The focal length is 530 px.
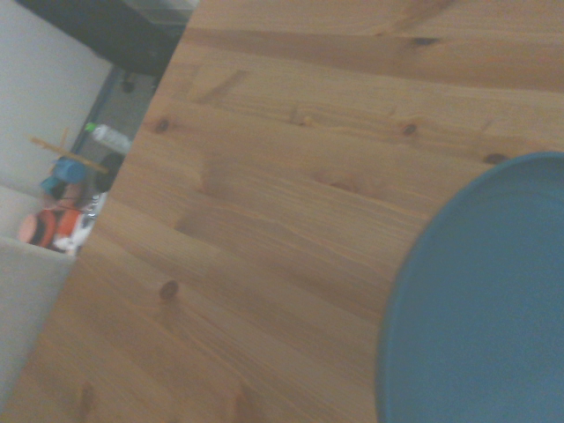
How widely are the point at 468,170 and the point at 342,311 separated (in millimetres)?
143

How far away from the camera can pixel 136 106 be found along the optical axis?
2.24 meters

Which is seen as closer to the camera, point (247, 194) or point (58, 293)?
point (247, 194)

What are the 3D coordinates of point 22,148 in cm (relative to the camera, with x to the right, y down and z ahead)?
(-103.5, -28.0, 216.8)

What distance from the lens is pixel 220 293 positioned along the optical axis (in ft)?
1.66

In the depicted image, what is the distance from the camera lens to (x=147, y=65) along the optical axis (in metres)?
2.11

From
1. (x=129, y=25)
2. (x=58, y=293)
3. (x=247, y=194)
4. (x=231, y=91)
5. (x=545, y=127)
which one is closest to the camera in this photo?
(x=545, y=127)

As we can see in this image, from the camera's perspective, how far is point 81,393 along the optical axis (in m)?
0.58

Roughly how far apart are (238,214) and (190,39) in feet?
0.92

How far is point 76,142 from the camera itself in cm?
235.0

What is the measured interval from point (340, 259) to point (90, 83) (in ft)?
7.17

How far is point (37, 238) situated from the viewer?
200.6 cm

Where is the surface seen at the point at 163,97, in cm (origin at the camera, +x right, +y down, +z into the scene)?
(-14.6, -15.2, 67.2)

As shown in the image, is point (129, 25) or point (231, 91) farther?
point (129, 25)

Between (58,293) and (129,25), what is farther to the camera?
(129,25)

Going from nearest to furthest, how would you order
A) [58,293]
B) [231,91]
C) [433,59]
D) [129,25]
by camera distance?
[433,59] → [231,91] → [58,293] → [129,25]

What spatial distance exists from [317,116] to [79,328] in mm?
368

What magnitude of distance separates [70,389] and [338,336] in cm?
34.3

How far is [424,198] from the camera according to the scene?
40.6 cm

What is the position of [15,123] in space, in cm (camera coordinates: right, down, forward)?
(-104.1, -37.1, 212.2)

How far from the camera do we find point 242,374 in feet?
1.51

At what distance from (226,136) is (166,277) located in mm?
162

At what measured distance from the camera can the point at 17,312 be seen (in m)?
0.67
